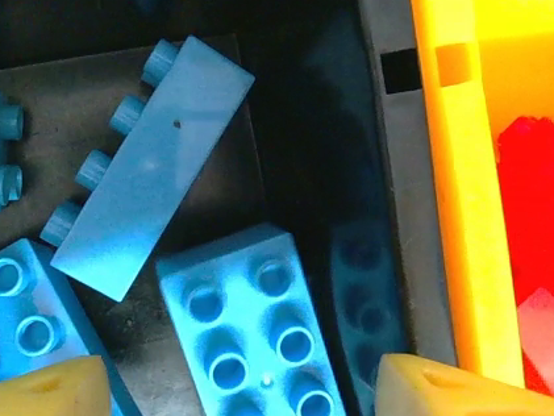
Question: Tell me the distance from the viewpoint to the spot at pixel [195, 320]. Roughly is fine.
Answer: About 5 in.

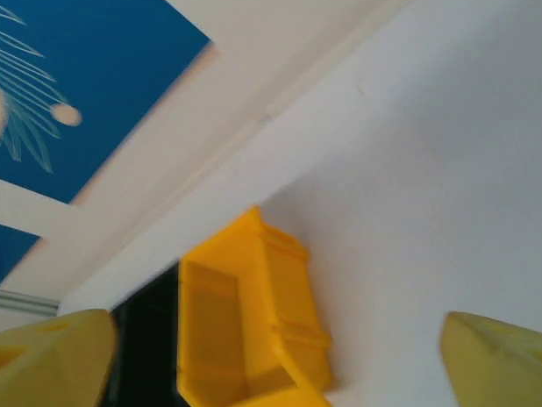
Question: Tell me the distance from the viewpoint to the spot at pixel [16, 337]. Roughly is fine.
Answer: About 3 in.

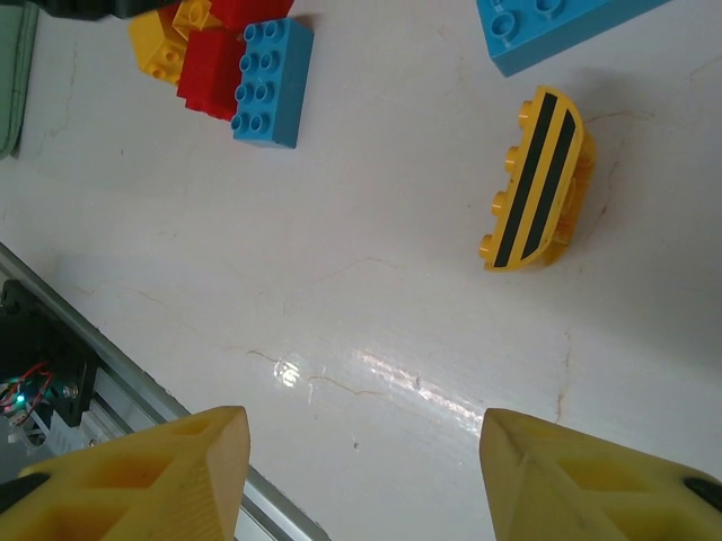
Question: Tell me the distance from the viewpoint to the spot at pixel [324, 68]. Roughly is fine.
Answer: About 9 in.

